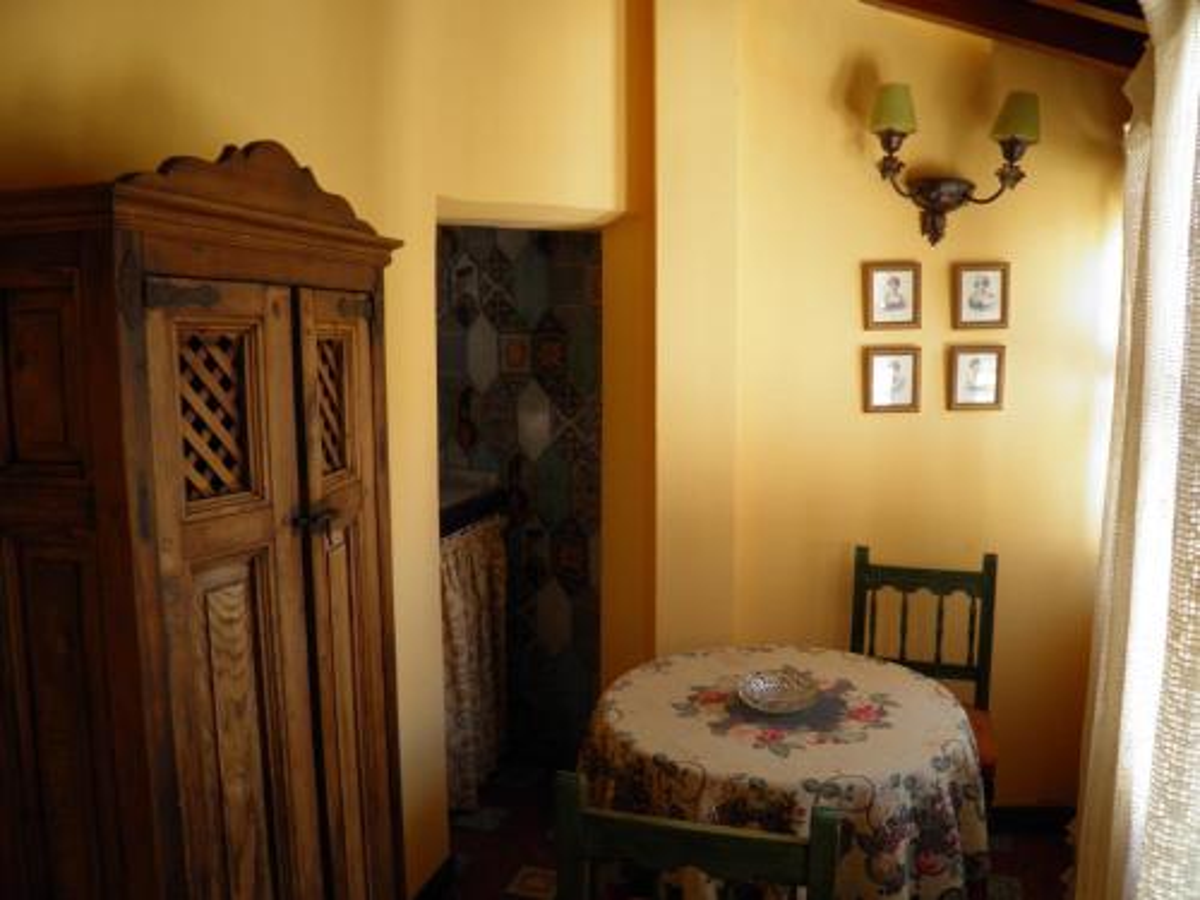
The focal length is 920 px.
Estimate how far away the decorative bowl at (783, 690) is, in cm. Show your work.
Endpoints: (737, 697), (818, 684)
Real size ≈ 18.5 cm
Size in the image = √((818 - 737)² + (697 - 684)²) = 82 px
Depth = focal length · real size / size in the image = 920 · 18.5 / 82 = 207.6 cm
